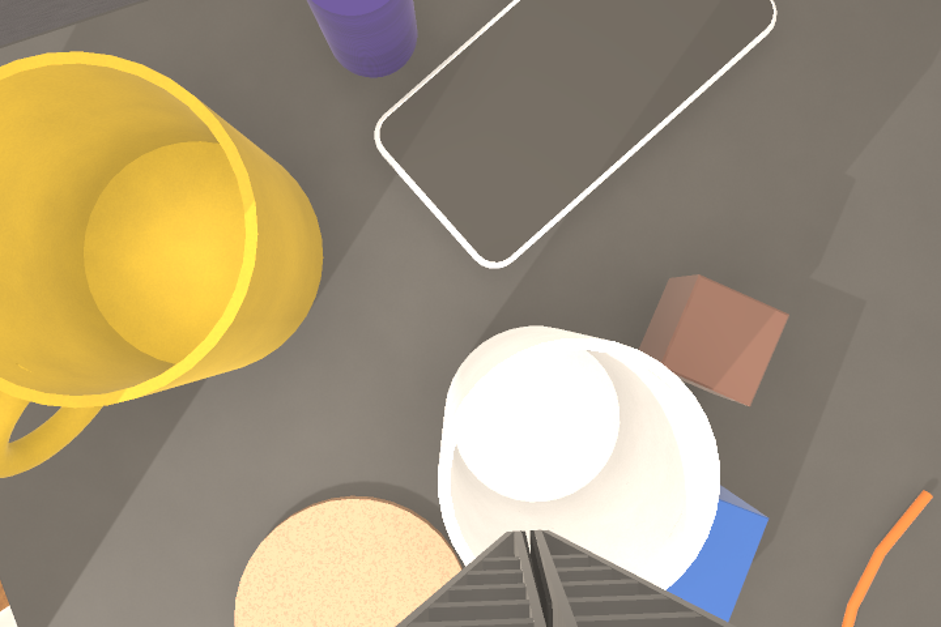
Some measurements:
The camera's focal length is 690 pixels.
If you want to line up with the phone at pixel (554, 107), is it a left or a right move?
Right.
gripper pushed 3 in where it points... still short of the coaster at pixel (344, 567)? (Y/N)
Y.
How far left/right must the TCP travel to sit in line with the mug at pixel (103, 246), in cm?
14.7 cm left.
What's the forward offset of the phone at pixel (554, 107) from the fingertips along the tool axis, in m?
Roughly 0.113 m.
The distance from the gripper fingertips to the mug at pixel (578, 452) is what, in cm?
Roughly 11.8 cm.
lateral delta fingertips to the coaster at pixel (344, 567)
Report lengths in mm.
60 mm left.
